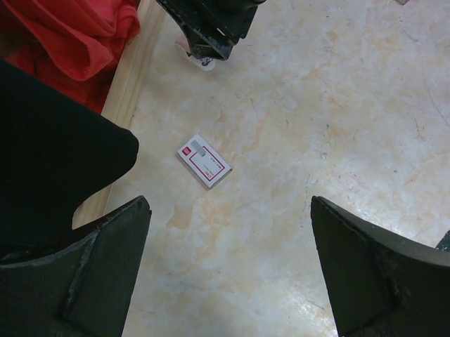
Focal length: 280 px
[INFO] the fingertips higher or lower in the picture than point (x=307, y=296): higher
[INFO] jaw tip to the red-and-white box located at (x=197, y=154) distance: 21.7 cm
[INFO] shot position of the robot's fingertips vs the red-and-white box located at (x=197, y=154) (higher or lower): lower
